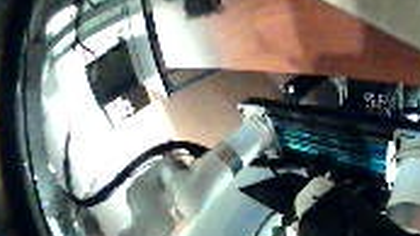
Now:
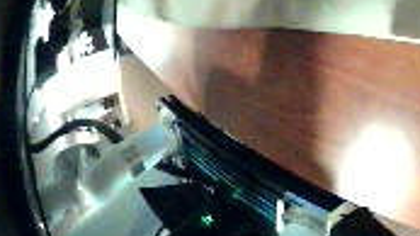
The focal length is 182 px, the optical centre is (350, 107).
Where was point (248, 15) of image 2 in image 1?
out of view
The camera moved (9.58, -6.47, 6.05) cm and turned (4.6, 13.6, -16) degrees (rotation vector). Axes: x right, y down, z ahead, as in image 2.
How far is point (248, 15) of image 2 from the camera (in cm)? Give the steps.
Match in image 1: out of view, so can't triangulate
Depth: about 11.7 cm
